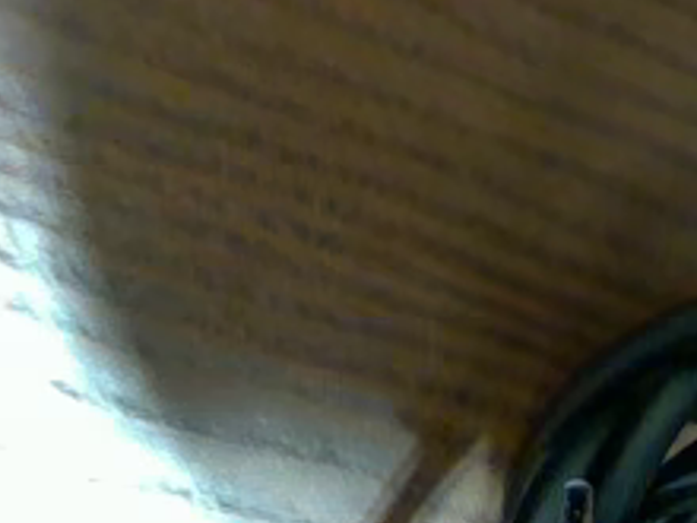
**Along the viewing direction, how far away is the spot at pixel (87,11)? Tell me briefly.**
Looks like 9.3 cm.

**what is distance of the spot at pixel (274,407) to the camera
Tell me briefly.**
Estimated at 10.7 cm.

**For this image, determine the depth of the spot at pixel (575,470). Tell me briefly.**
I'd say 10.0 cm.

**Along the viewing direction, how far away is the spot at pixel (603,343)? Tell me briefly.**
Somewhere near 10.7 cm.

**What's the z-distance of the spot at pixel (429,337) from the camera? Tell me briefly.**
Estimated at 10.6 cm.

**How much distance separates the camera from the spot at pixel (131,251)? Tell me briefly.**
About 10.1 cm from the camera.

